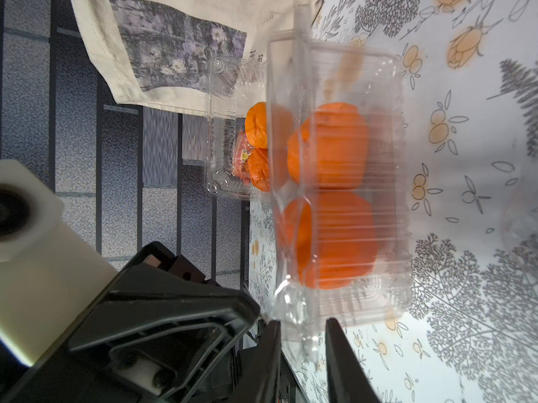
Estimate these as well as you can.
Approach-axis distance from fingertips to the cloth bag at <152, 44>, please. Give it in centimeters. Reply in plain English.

The forward distance from the fingertips along the tool axis to the cloth bag at <152, 44> is 33.4 cm.

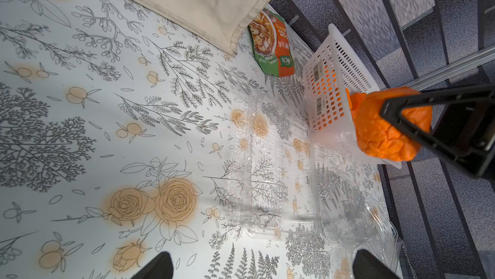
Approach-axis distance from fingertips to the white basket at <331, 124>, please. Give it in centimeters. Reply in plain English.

The forward distance from the fingertips along the tool axis to the white basket at <331, 124> is 27.3 cm.

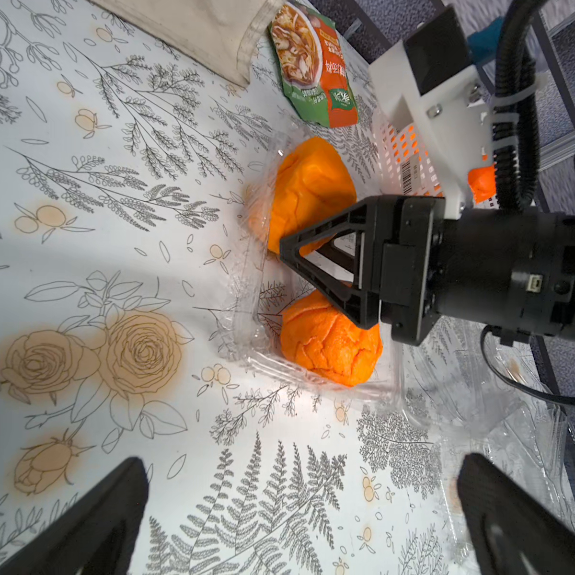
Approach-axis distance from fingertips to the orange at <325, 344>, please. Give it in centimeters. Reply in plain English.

The forward distance from the fingertips along the tool axis to the orange at <325, 344> is 9.6 cm.

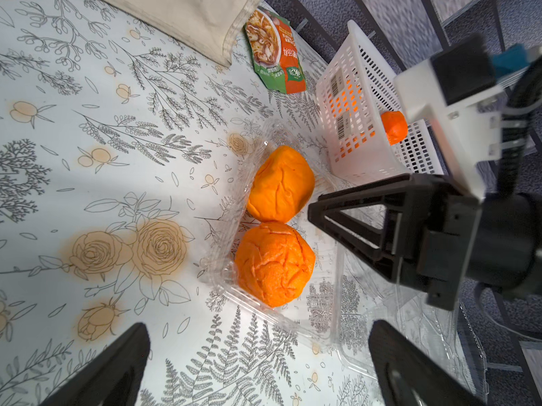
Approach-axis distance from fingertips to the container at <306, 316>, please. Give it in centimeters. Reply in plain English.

The forward distance from the fingertips along the tool axis to the container at <306, 316> is 11.0 cm.

